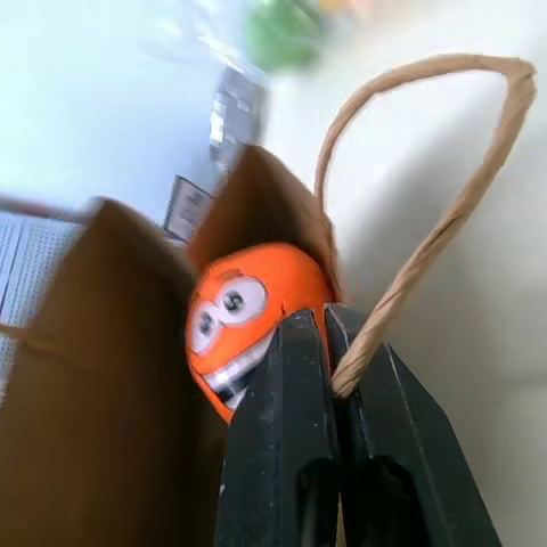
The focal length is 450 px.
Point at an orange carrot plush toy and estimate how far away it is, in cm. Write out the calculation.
Pixel: (251, 290)
Edge pixels: (191, 369), (312, 259)
Size in the image = sqrt((312 - 191)^2 + (369 - 259)^2) = 164 px
Real size ≈ 5.3 cm
Distance from the camera = focal length * real size / size in the image = 450 * 5.3 / 164 = 14.5 cm
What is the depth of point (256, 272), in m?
0.14
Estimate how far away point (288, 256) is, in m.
0.15
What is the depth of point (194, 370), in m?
0.15
